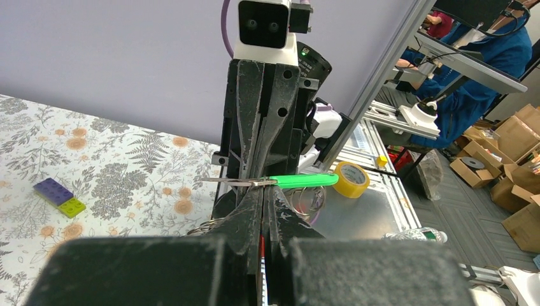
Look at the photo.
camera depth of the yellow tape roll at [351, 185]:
30.1 in
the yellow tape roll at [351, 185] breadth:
4.1 in
